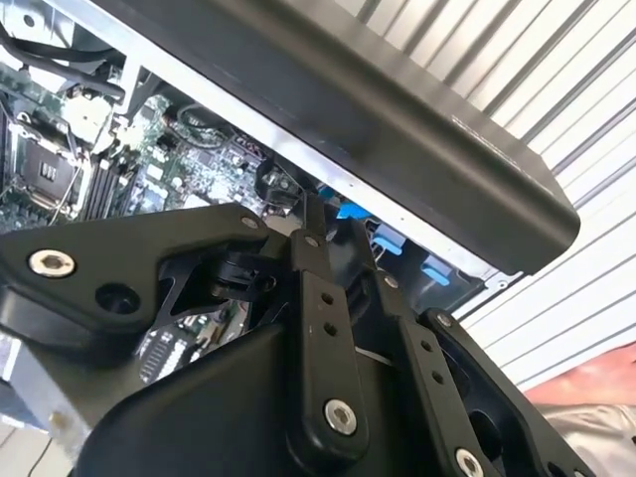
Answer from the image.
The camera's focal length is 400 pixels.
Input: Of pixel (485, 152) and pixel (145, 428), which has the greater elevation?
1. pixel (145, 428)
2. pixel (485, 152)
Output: 1
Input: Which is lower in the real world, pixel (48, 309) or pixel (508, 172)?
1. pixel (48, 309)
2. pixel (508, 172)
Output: 2
